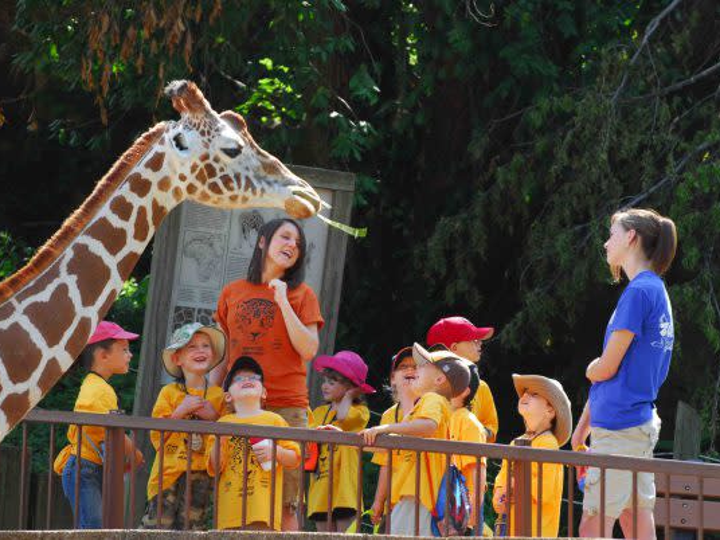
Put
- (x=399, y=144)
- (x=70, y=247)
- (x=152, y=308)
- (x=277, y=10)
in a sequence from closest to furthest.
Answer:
1. (x=70, y=247)
2. (x=152, y=308)
3. (x=277, y=10)
4. (x=399, y=144)

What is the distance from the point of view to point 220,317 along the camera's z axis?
14852mm

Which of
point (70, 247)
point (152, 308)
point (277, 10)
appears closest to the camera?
point (70, 247)

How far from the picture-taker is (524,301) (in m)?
20.9

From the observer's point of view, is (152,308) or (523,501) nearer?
(523,501)

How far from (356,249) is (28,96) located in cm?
320

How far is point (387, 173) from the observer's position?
25.0 metres

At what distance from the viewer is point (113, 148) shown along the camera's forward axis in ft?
81.7

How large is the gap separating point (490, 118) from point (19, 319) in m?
11.9

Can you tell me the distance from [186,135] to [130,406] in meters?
8.76

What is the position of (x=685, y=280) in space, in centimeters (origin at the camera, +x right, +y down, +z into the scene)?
(245, 8, 2122)

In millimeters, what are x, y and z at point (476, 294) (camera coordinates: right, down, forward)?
(905, 194, 21957)

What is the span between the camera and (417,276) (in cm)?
2349

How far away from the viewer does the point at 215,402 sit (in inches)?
575

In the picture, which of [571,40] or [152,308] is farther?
[571,40]

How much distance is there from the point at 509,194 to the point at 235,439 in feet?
25.3

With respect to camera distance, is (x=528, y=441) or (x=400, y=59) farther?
(x=400, y=59)

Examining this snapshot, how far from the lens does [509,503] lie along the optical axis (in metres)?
13.0

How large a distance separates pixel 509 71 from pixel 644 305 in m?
10.3

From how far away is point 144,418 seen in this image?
518 inches

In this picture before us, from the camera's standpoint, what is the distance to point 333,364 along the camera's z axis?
622 inches

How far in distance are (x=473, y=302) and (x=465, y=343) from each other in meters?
6.11

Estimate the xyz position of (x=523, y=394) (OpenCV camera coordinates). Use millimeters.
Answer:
(847, 645, 14634)
